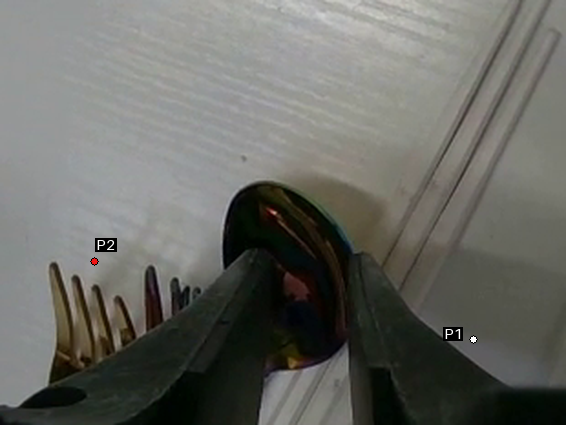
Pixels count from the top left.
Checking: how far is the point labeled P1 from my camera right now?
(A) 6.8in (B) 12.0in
A

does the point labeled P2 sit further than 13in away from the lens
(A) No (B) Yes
A

